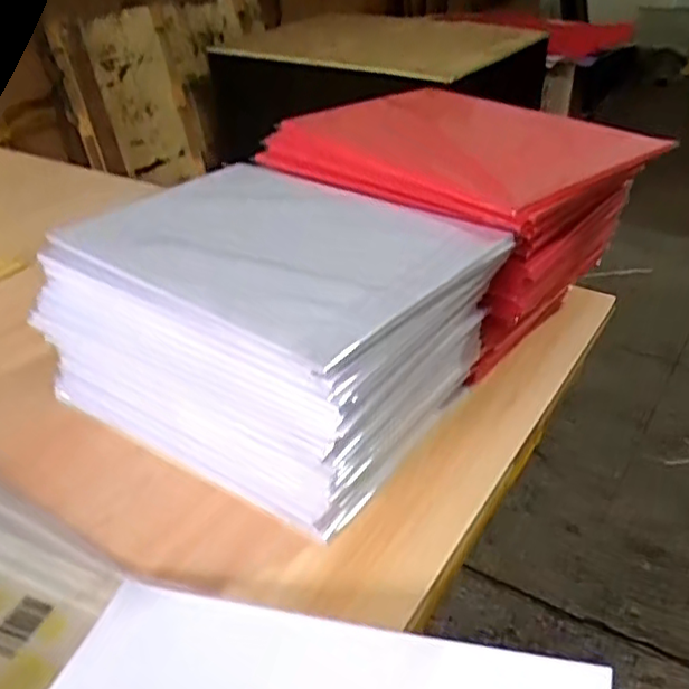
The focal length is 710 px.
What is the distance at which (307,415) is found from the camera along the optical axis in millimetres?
434

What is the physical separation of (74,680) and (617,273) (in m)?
2.415

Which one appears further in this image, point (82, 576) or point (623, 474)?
point (623, 474)

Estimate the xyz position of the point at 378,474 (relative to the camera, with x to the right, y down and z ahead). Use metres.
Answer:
(0.025, 0.096, 0.520)

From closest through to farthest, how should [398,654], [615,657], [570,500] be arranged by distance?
1. [398,654]
2. [615,657]
3. [570,500]

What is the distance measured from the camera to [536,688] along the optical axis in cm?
34.4

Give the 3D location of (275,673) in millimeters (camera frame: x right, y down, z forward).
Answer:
(-38, 181, 389)

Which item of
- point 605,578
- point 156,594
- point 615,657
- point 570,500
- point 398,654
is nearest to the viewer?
point 398,654

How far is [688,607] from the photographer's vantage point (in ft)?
4.401

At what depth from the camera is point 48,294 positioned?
1.820 feet

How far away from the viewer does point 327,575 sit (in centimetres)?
46.5

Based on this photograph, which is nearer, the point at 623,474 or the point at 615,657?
the point at 615,657

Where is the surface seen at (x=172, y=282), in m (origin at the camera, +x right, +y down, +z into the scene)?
(-0.122, -0.044, 0.503)

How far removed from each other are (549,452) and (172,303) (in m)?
1.418

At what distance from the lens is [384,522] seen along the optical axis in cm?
52.7

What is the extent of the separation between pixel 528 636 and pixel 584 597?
15.9 centimetres

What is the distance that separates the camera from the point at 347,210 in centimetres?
56.8

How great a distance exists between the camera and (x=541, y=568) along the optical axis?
4.749ft

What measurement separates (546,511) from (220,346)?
129.1 centimetres

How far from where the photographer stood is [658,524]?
1.586m

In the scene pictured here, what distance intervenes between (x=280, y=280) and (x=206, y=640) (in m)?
0.232

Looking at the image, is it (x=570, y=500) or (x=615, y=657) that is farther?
(x=570, y=500)

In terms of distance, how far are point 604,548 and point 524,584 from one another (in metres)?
0.205
